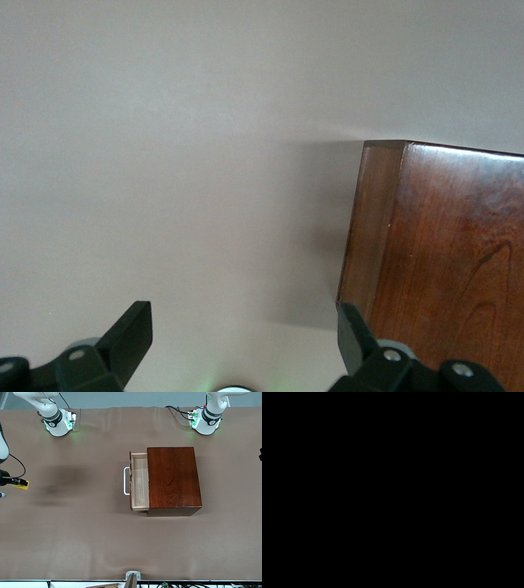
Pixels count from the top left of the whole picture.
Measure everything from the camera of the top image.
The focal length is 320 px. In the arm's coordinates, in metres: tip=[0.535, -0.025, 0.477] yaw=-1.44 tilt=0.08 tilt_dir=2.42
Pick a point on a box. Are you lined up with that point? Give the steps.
Box: at (442, 261)
Where the gripper would land: (274, 196)
Error right in the image ≈ 0.234 m
Error up in the image ≈ -0.064 m
Image right, in the arm's axes = (cos(yaw), sin(yaw)) = (cos(-1.44), sin(-1.44)) = (0.130, -0.991)
Image up, in the arm's axes = (-sin(yaw), cos(yaw)) = (0.991, 0.130)
Move = error right × image right + error up × image up = 0.234 × (0.130, -0.991) + (-0.064) × (0.991, 0.130) = (-0.033, -0.240) m
Target = tip + move = (0.535, -0.025) + (-0.033, -0.240) = (0.502, -0.265) m
Length of the move = √((-0.033)² + (-0.240)²) = 0.242 m
Lined up (within 0.02 m)? 0.242 ≥ 0.02, so no
